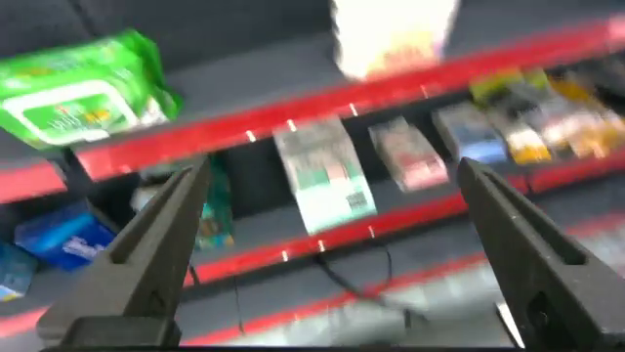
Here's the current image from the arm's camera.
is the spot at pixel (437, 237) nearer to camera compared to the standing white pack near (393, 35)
nope
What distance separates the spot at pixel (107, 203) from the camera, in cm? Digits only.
86.2
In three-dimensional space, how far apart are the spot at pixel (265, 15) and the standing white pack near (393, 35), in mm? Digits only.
299
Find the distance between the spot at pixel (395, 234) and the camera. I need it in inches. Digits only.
44.6
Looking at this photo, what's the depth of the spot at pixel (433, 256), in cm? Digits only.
109.3
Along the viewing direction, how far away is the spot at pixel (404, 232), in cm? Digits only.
113.4
